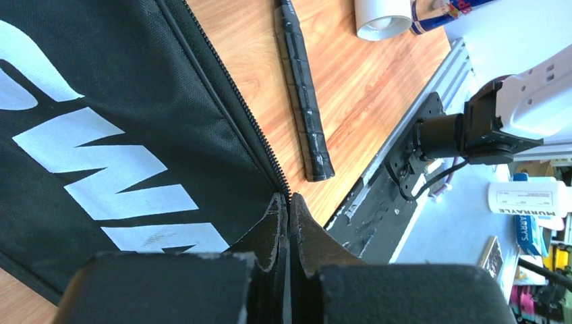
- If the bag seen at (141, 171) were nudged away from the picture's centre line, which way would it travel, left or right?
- Left.
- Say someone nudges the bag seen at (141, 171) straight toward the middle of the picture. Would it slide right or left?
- Right.
